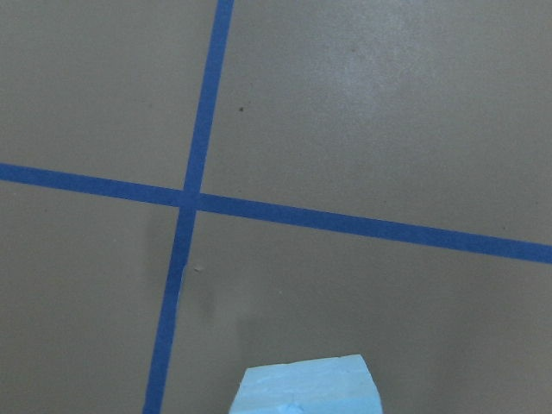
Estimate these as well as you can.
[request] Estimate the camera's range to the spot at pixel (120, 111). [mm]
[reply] about 227 millimeters
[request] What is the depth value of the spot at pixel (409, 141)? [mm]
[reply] about 220 millimeters
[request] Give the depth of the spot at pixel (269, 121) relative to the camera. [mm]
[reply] about 224 millimeters
